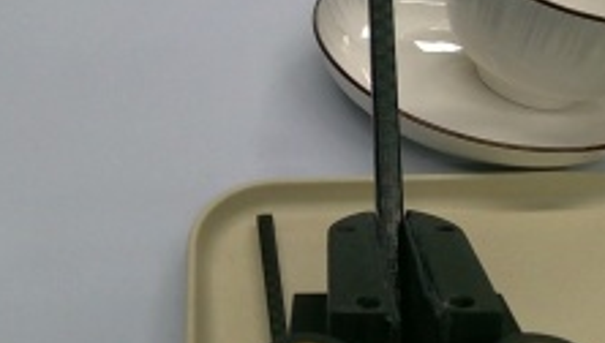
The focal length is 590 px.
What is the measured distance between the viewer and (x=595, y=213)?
249mm

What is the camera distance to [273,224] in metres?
0.226

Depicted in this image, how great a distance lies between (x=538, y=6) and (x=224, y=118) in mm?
143

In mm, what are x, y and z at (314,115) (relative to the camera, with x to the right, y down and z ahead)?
(6, -26, 289)

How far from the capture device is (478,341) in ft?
0.223

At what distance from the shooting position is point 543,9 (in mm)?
237

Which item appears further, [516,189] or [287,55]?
[287,55]

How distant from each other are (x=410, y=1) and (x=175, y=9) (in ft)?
0.449

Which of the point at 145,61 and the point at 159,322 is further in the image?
the point at 145,61

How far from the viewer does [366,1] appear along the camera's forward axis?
342mm

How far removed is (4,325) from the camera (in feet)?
0.617

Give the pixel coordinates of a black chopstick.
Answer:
[382, 77]

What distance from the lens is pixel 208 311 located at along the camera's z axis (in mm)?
192

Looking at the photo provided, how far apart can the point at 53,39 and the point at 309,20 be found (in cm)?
14.2

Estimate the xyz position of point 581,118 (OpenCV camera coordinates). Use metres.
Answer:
(0.136, -0.026, 0.284)

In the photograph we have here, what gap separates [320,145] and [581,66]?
0.117m

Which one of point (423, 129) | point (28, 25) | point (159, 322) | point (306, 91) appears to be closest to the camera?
point (159, 322)

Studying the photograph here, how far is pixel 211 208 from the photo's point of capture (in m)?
0.216
